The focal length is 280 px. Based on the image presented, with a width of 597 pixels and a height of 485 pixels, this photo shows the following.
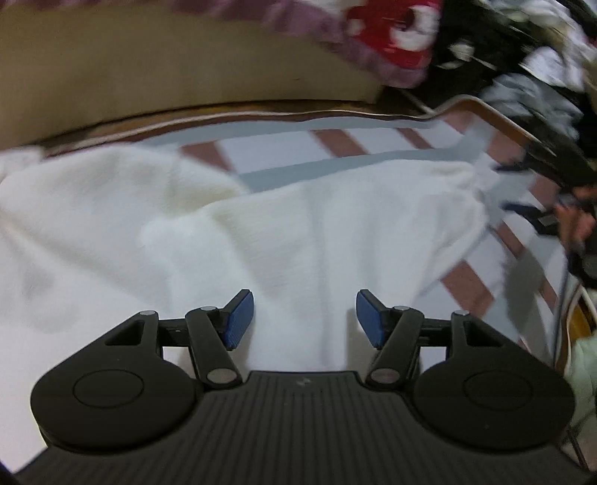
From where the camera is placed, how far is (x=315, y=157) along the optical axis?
32.6 centimetres

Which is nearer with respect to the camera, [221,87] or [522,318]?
[522,318]

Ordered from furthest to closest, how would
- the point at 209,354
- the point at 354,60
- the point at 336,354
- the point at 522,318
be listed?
the point at 354,60
the point at 522,318
the point at 336,354
the point at 209,354

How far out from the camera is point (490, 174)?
481 mm

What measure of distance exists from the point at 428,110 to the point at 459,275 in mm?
497

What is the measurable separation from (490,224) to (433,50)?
0.416 metres

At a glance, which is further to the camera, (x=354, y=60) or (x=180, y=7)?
(x=354, y=60)

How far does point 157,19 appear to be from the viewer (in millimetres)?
215

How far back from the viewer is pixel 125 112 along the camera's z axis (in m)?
0.284

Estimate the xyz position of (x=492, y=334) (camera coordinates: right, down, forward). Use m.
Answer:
(0.063, 0.034, 0.072)

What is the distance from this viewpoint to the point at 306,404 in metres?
0.052

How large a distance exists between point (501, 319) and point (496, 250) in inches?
4.81

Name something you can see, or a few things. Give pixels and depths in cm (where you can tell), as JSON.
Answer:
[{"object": "sleeve", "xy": [428, 209]}, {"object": "white garment", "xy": [231, 238]}, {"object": "striped mat", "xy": [283, 149], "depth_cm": 31.7}]

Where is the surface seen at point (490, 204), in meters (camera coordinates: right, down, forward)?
(0.339, -0.048, 0.418)

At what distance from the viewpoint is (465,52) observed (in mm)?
438

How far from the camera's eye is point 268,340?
0.160m

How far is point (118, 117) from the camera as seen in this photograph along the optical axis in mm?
281

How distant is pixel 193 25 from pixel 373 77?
1.169 ft
